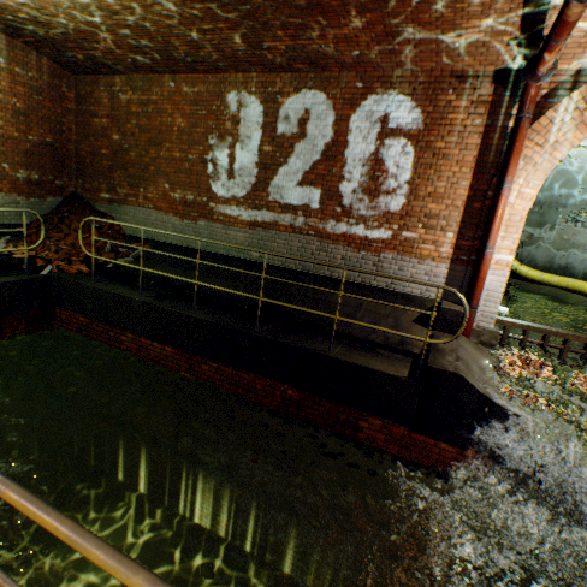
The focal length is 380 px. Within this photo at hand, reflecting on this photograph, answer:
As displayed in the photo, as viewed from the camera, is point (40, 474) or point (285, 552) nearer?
point (285, 552)

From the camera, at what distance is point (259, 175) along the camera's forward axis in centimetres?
811

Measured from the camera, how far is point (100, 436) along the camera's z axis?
8.15 m

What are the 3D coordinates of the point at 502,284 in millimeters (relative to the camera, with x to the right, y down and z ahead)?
(3524, -155, 6896)

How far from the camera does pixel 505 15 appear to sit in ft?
17.0

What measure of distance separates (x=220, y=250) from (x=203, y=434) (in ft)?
13.2

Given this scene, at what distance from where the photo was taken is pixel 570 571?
17.3ft

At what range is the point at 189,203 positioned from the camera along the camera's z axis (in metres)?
8.87

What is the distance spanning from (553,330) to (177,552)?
25.9 feet

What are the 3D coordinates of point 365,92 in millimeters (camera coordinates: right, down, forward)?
(1253, -3622, 7083)

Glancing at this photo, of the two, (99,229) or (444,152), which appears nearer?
(444,152)

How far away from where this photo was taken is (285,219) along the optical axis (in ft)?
26.5

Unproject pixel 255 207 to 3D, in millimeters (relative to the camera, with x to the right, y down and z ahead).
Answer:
(-846, -1855, 8264)

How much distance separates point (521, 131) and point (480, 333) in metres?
3.22

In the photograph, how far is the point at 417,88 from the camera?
267 inches

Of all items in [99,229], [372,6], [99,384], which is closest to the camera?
[372,6]

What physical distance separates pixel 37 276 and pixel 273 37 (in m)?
6.30

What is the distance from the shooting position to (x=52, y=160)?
943 centimetres

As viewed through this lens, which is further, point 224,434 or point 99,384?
point 99,384

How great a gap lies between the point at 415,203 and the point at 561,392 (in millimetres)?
3766

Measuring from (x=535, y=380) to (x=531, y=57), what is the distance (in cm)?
461

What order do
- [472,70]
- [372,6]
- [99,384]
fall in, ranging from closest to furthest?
[372,6] → [472,70] → [99,384]

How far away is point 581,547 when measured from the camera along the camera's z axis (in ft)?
17.0
